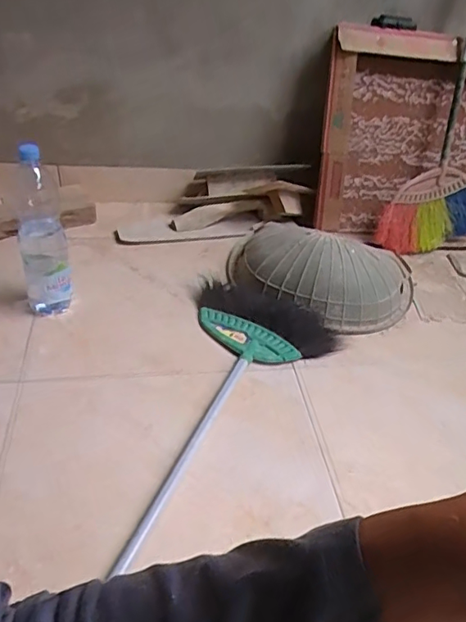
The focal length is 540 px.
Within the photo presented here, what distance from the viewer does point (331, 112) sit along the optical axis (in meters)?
1.401

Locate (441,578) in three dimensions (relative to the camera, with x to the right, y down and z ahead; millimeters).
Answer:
(62, 80, 155)

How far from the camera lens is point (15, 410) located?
2.901ft

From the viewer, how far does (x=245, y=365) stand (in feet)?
3.277

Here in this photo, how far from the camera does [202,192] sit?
1.468 metres

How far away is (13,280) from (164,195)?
0.545m

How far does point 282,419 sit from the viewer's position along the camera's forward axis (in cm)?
92.8

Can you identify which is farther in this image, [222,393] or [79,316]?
[79,316]

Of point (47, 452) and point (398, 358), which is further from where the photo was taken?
point (398, 358)

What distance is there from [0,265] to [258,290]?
555 mm

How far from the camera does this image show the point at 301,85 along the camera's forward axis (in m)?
1.632

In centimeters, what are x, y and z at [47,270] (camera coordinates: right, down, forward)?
(-35.2, -7.6, 104.2)

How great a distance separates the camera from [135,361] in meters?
0.989

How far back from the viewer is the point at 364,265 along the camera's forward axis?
1139mm

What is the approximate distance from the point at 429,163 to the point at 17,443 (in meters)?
1.255

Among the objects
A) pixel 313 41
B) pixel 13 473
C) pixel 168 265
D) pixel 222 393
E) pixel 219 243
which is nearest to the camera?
pixel 13 473

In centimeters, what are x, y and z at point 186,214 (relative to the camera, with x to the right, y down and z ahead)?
(-12.0, -25.1, 140.9)

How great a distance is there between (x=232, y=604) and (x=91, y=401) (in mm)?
769

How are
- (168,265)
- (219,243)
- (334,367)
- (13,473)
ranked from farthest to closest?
(219,243), (168,265), (334,367), (13,473)

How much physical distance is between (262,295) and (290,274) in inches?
2.89

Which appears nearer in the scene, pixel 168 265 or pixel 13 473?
pixel 13 473

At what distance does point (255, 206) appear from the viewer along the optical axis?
1453 mm

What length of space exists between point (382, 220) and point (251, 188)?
358 millimetres
